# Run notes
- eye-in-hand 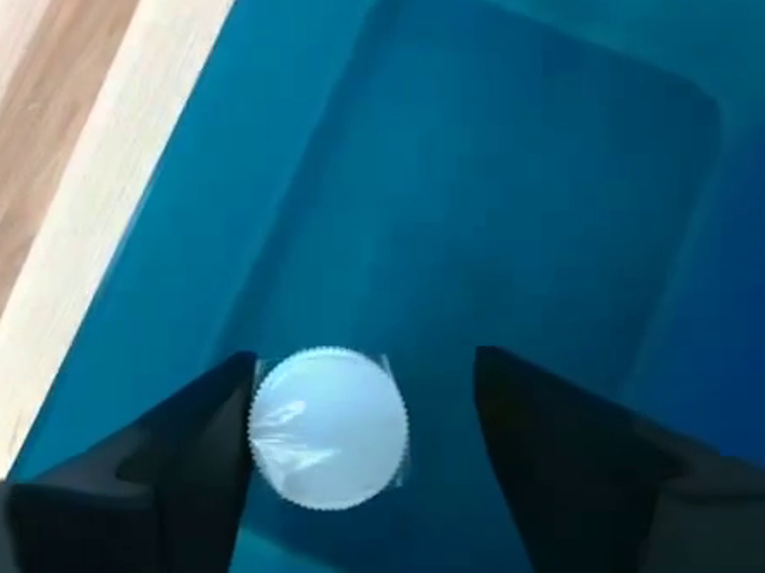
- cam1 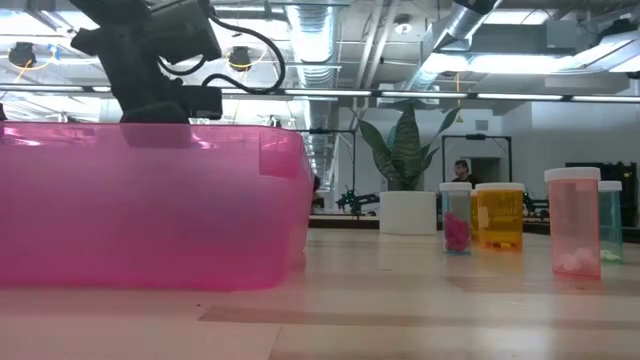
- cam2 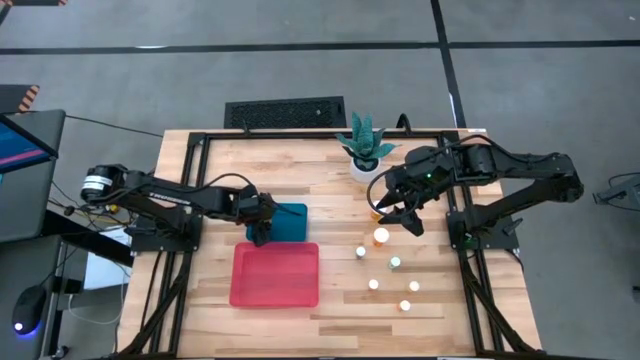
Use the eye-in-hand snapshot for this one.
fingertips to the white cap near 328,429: 2 centimeters
